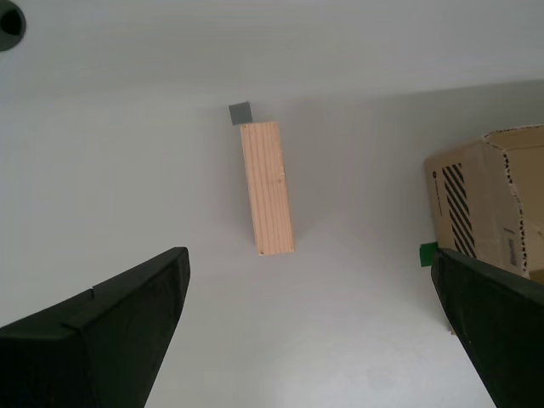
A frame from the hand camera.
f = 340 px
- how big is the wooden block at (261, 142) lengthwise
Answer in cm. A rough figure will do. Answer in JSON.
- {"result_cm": 12}
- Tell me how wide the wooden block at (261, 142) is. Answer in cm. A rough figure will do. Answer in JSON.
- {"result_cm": 3}
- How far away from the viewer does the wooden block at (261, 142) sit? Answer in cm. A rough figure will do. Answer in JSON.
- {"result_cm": 31}
